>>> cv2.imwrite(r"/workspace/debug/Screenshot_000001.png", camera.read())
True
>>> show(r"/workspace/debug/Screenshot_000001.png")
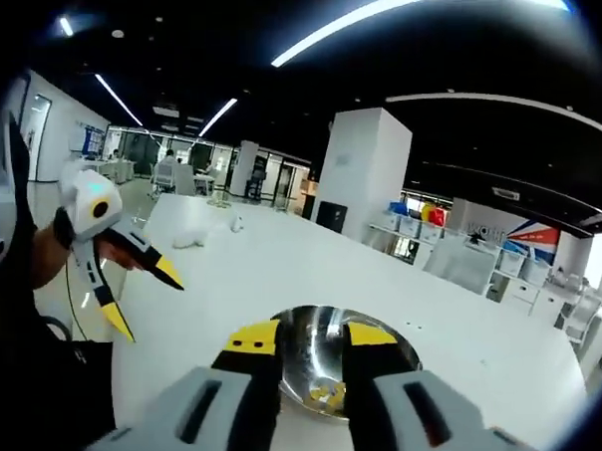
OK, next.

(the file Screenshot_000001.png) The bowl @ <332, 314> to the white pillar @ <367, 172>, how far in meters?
~2.78 m
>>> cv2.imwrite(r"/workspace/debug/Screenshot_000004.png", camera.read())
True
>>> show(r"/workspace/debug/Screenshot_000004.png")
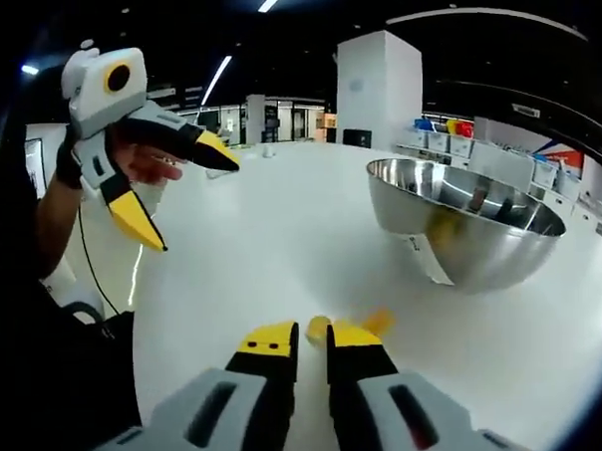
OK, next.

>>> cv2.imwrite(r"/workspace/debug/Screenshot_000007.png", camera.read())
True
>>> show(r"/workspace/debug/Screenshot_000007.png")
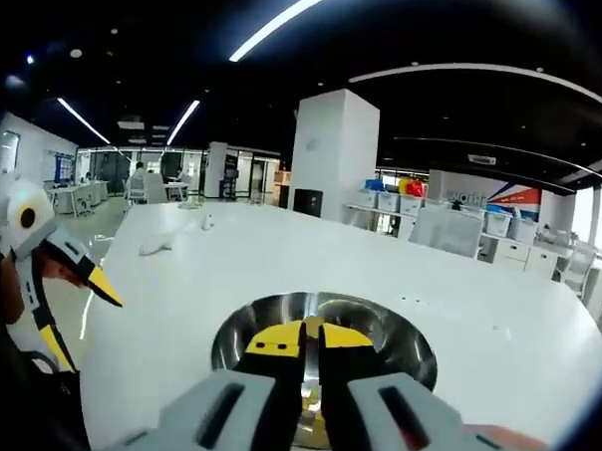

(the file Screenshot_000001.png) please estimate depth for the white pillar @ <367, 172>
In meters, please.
~2.78 m
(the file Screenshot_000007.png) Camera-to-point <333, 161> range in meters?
~2.92 m
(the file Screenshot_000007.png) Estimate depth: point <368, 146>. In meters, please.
~3.22 m
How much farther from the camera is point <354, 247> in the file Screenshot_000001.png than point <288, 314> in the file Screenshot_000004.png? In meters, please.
1.01 m
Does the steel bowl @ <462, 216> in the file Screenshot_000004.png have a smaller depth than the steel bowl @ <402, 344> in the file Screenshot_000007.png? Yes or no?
yes
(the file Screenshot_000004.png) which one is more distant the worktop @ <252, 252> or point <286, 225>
point <286, 225>
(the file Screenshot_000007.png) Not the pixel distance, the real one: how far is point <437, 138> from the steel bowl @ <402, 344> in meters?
~5.47 m
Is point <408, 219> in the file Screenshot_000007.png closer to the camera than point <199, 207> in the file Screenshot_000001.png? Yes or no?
no
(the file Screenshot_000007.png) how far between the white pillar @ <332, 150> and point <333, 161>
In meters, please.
~0.17 m
